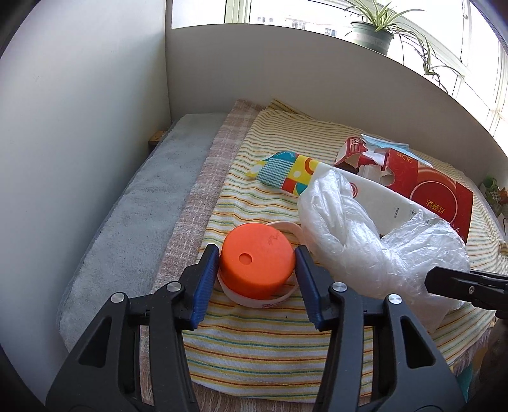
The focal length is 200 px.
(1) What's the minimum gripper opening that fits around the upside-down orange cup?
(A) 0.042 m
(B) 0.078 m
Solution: A
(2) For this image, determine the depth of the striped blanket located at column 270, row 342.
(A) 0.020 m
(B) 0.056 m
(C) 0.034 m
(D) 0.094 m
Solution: D
